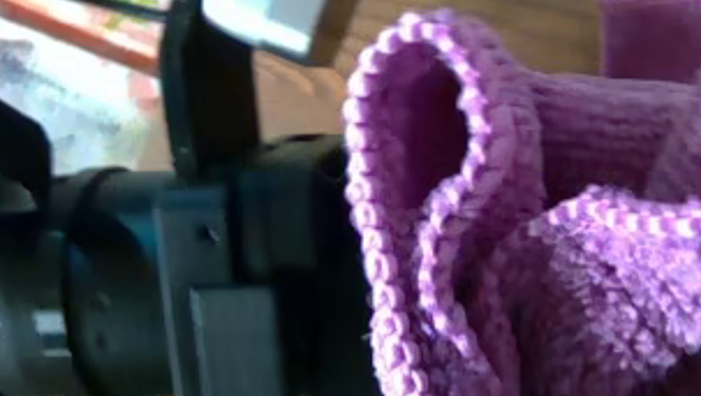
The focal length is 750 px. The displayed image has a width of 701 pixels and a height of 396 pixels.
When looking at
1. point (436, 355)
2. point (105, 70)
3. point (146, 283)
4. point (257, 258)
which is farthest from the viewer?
point (105, 70)

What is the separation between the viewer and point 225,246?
0.138 m

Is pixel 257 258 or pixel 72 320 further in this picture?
pixel 72 320

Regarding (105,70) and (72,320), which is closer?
(72,320)

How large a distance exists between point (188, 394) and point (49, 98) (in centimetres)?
100.1

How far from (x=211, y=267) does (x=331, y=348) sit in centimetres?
3.4

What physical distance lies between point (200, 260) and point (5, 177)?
59 mm

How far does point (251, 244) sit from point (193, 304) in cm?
1.5

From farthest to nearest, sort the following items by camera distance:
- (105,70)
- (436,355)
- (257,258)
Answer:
(105,70), (257,258), (436,355)

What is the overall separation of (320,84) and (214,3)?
0.936 ft

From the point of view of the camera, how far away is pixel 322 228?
0.144 meters

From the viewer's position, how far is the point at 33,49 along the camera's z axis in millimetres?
1040

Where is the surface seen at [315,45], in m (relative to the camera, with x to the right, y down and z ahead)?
(-0.007, -0.032, 0.159)

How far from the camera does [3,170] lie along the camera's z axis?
0.559 feet

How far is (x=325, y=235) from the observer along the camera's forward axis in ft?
0.477

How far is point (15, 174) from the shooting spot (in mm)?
173

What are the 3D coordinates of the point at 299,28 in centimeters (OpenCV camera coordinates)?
(-0.9, -3.4, 15.4)

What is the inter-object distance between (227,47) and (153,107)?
96.3 cm

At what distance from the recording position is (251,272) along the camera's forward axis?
14.2 cm

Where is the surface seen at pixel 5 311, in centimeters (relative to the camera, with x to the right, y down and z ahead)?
(-7.1, 2.4, 16.7)

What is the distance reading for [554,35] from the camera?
0.830 ft

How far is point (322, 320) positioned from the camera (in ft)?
0.511
